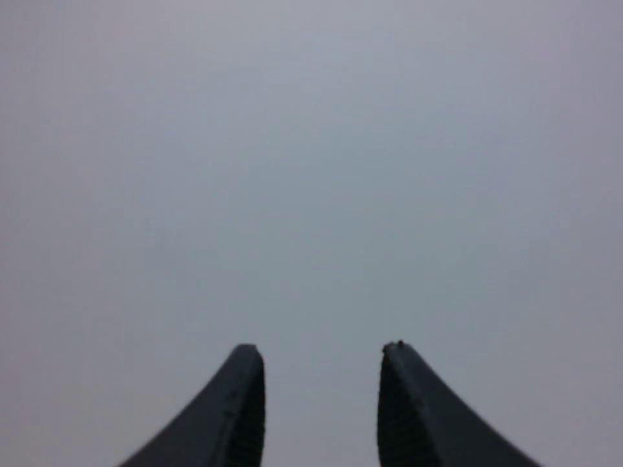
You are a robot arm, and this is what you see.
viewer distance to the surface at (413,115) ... 332 millimeters
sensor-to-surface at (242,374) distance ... 99 millimeters
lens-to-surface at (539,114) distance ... 331 millimeters
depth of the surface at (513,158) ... 330 millimeters
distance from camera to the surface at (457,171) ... 330 millimeters
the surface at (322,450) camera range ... 322 millimeters
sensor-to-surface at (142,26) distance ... 337 millimeters
